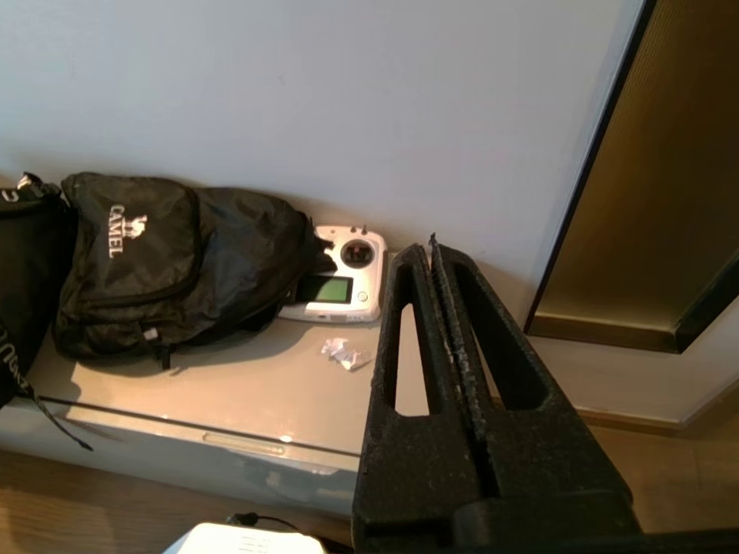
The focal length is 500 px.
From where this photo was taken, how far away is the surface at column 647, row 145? ~64.1 centimeters
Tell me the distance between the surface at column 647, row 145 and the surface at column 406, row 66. ~32.7 centimeters
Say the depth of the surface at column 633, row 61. ~54.3 centimeters
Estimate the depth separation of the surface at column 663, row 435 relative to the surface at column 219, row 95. ~78.4 centimeters
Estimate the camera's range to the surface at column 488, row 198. ~75.4 centimeters
